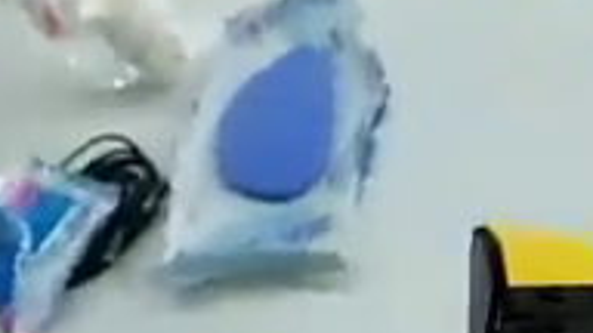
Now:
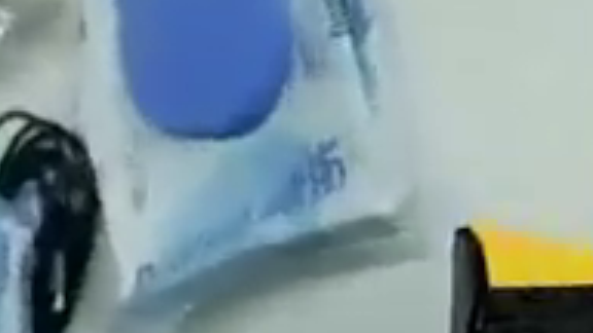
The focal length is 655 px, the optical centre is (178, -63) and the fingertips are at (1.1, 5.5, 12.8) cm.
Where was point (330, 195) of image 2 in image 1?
[317, 239]
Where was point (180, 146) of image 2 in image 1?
[232, 197]
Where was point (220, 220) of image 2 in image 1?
[240, 239]
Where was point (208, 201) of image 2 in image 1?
[236, 229]
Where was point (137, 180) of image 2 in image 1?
[195, 207]
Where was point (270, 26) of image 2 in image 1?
[317, 152]
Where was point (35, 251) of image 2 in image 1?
[106, 221]
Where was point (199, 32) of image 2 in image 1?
[275, 140]
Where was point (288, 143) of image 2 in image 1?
[300, 213]
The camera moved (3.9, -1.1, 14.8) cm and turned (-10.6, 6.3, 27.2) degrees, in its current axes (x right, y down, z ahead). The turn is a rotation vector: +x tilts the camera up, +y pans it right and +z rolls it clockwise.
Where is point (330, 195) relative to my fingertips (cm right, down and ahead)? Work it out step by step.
In image 1: (317, 239)
Lens distortion: too large to triangulate
Depth by eye ≈ 13.7 cm
Right of the camera ≈ 3.4 cm
Down from the camera ≈ 5.8 cm
From the fingertips = (right, down, depth) - fingertips = (3.4, 5.8, 13.7) - (1.1, 5.5, 12.8) = (2.3, 0.3, 0.9) cm
Would the fingertips close on that exact spot? maybe
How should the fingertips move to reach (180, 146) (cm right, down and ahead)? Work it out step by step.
In image 1: (232, 197)
Lens distortion: too large to triangulate
Depth by eye ≈ 20.7 cm
Right of the camera ≈ 0.1 cm
Down from the camera ≈ 6.9 cm
From the fingertips = (right, down, depth) - fingertips = (0.1, 6.9, 20.7) - (1.1, 5.5, 12.8) = (-1.0, 1.4, 7.9) cm
Would the fingertips close on that exact spot? no
